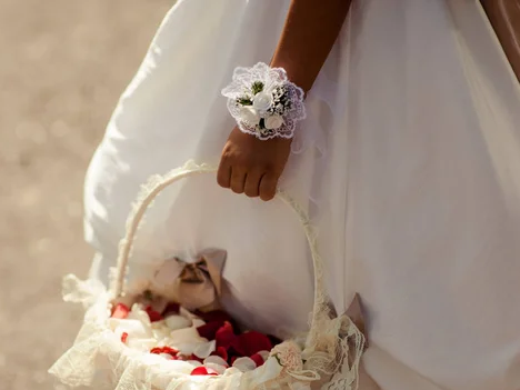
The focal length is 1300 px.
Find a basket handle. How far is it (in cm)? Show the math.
Position in the image: (198, 170)
Edge pixels: (131, 210), (320, 261)
Size in pixels = √((320 − 131)² + (261 − 210)²) = 196 px
True size ≈ 19.1 cm
Distance = focal length × true size ÷ size in pixels = 1300 × 19.1 ÷ 196 = 126.7 cm
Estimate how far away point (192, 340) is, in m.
1.285
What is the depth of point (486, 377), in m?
1.163
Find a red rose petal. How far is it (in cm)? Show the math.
Position in the image: (251, 343)
Edge pixels: (231, 345), (271, 342)
Size in pixels = √((271 − 231)² + (345 − 342)²) = 40 px
True size ≈ 3.9 cm
Distance = focal length × true size ÷ size in pixels = 1300 × 3.9 ÷ 40 = 126.8 cm
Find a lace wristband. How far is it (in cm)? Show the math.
Position in the image: (265, 101)
Edge pixels: (233, 79), (295, 123)
Size in pixels = √((295 − 233)² + (123 − 79)²) = 76 px
True size ≈ 6.9 cm
Distance = focal length × true size ÷ size in pixels = 1300 × 6.9 ÷ 76 = 118.0 cm
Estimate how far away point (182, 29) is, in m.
1.294
